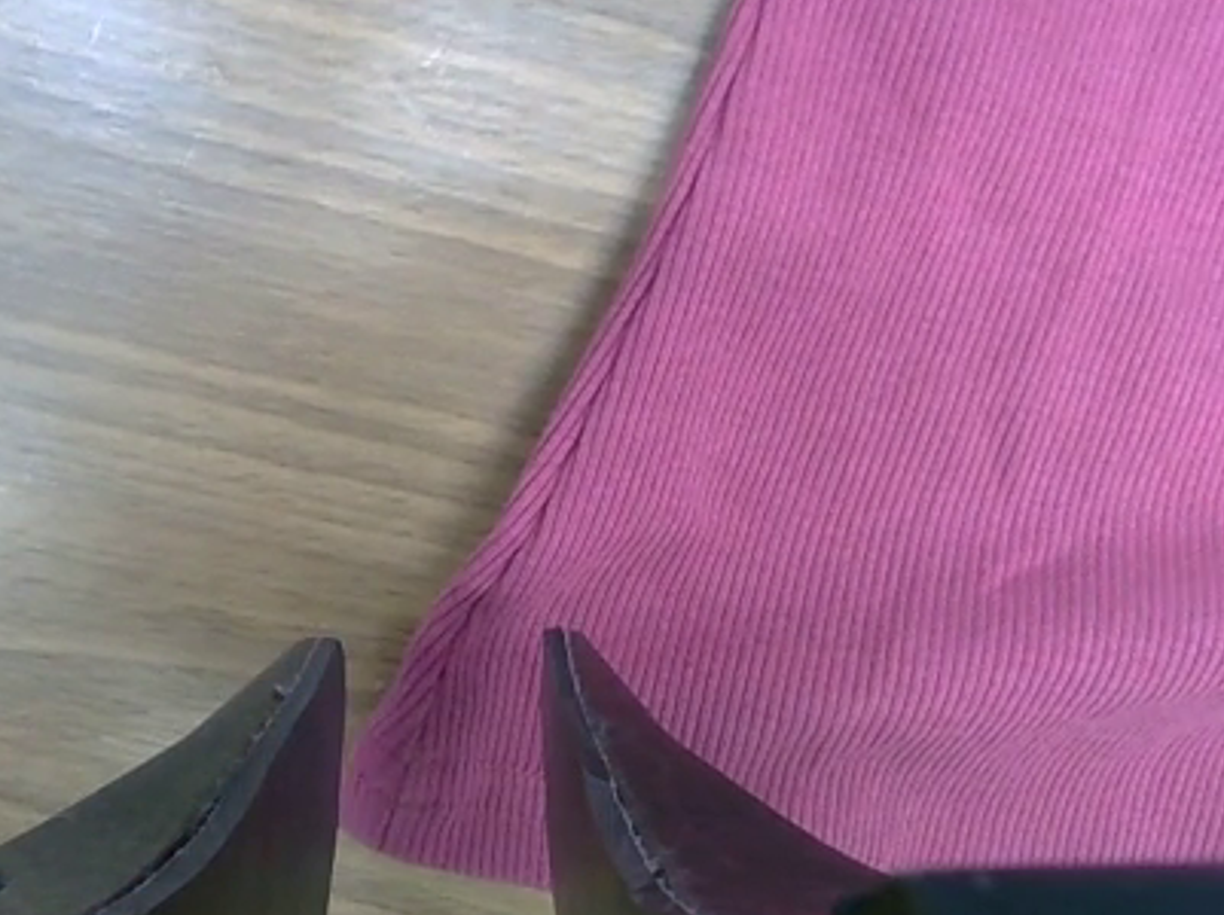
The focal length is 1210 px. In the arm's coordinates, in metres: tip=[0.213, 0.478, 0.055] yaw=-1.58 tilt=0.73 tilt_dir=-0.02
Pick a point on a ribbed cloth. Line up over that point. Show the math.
Ribbed cloth: pixel (987, 480)
Where the gripper would land: (443, 629)
Error right in the image ≈ 0.077 m
Error up in the image ≈ 0.020 m
Image right, in the arm's axes = (cos(yaw), sin(yaw)) = (cos(-1.58), sin(-1.58)) = (-0.009, -1.000)
Image up, in the arm's axes = (-sin(yaw), cos(yaw)) = (1.000, -0.009)
Move = error right × image right + error up × image up = 0.077 × (-0.009, -1.000) + 0.020 × (1.000, -0.009) = (0.019, -0.077) m
Goal = tip + move = (0.213, 0.478) + (0.019, -0.077) = (0.232, 0.401) m
Distance to move = √(0.019² + (-0.077)²) = 0.079 m
Lined up already (within 0.02 m)? 0.079 ≥ 0.02, so no
